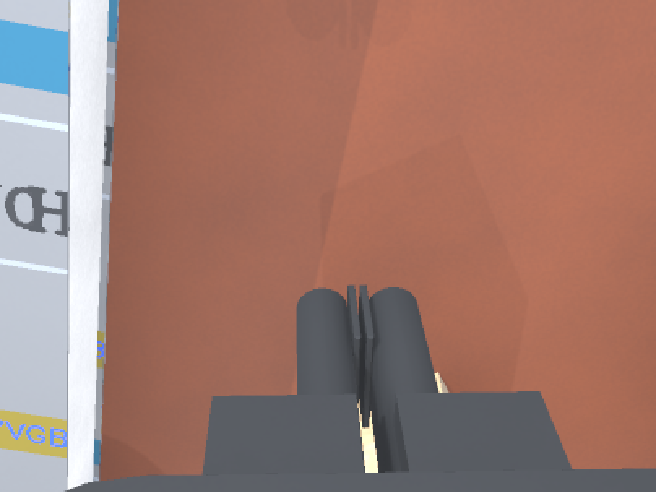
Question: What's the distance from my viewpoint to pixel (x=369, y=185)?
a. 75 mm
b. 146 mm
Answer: b

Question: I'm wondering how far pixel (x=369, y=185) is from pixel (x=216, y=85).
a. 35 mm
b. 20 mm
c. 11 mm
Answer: a

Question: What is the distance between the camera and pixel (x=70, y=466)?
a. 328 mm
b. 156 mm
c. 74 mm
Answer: b

